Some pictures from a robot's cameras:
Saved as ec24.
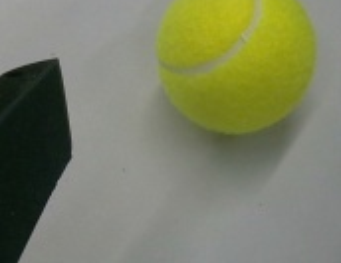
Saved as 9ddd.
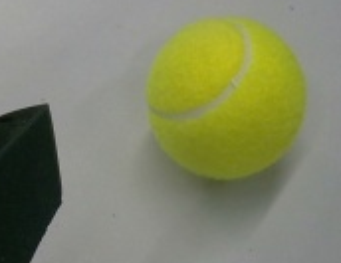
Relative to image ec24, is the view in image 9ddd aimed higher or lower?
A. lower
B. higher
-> B.
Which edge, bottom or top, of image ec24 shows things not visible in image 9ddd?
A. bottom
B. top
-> A.
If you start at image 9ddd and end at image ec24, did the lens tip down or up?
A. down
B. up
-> A.
